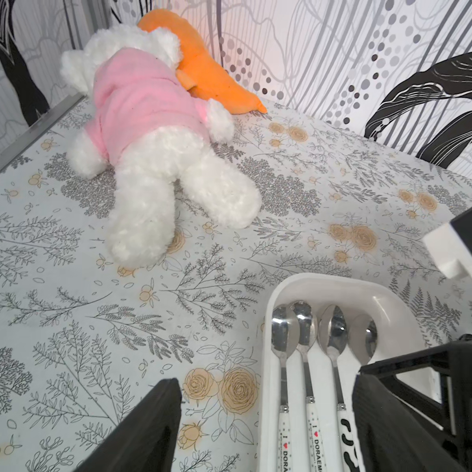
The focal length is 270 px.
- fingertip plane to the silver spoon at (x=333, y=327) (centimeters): 15.8
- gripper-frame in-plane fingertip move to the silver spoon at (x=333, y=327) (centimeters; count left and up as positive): [-7.7, -12.7]
